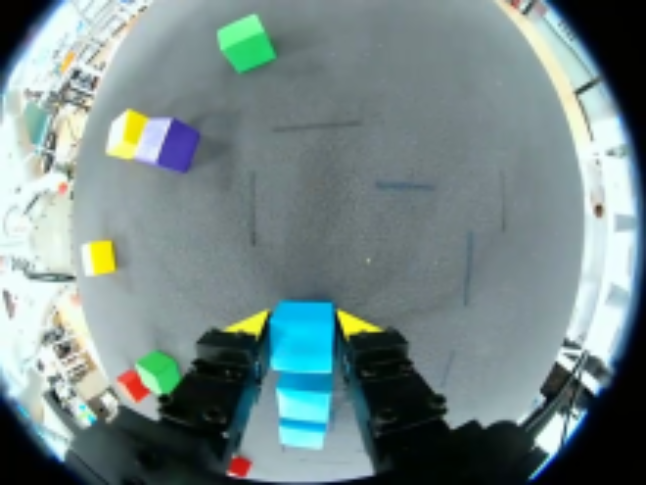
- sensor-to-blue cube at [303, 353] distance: 9 cm.
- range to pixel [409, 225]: 11 cm.
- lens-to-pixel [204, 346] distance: 6 cm.
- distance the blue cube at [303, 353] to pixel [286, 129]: 12 cm.
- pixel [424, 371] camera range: 11 cm.
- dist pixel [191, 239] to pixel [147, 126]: 9 cm.
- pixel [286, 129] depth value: 11 cm.
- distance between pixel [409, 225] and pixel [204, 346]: 11 cm.
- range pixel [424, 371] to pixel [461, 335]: 4 cm.
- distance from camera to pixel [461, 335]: 10 cm.
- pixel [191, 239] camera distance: 13 cm.
